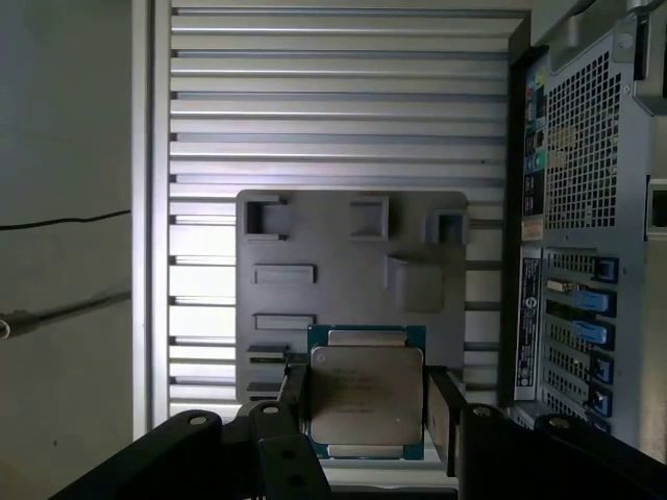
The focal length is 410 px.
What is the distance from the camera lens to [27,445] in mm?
1297

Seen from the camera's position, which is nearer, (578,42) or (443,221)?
(578,42)

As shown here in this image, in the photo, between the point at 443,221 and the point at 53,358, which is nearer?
the point at 443,221

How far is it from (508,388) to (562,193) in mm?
187

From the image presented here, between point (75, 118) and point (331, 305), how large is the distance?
1239 millimetres

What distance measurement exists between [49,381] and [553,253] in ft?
4.84

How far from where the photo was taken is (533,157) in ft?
1.16

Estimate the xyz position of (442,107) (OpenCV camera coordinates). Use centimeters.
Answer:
(10.2, -14.0, 38.9)

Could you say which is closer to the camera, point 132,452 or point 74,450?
point 132,452

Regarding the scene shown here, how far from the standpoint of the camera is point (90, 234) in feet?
4.10

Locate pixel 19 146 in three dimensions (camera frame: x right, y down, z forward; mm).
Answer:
(-961, -332, 1241)

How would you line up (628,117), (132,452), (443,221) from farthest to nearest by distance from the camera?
(443,221)
(628,117)
(132,452)

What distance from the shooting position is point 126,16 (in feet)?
3.99

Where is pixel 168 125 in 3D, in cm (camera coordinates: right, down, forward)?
(-16.1, -12.6, 39.7)

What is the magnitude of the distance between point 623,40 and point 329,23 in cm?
25.0

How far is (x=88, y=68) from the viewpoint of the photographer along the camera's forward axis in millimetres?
1227

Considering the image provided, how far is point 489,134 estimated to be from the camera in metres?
0.39

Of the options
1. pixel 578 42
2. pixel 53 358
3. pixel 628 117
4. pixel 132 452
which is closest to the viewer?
pixel 132 452

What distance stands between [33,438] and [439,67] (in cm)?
158.4

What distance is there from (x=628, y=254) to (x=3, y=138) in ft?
5.21

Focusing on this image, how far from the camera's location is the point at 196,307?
403 millimetres

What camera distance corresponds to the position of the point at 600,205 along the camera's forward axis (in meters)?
0.26

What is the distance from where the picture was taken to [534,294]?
37.4 centimetres
